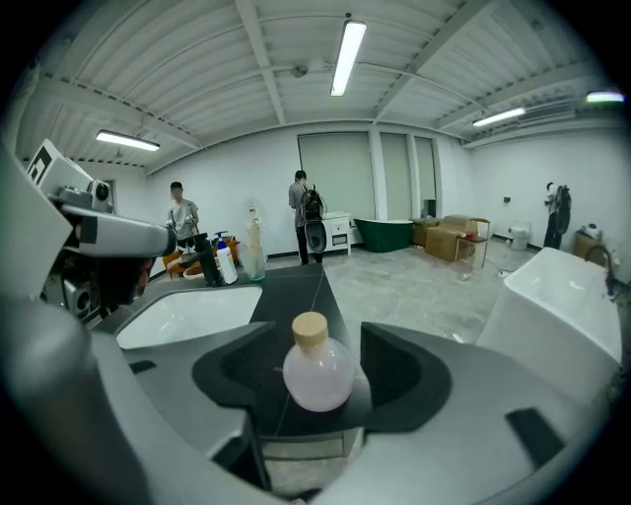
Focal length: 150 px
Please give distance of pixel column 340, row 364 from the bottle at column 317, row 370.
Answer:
0.02 meters
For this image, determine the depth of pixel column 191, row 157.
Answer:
2.28 meters
